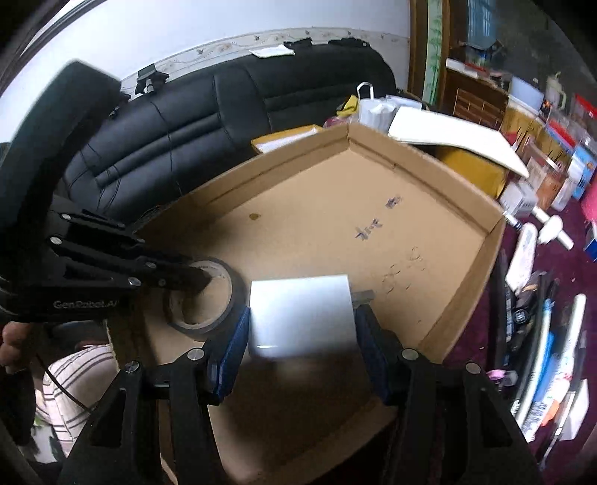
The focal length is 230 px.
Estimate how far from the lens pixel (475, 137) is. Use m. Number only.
0.213
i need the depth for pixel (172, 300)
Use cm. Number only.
14.4
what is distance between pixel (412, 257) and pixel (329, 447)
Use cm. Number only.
14.7
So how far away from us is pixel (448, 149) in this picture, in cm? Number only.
21.0
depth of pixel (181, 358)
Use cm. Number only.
7.0
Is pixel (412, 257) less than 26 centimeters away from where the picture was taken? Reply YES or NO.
YES
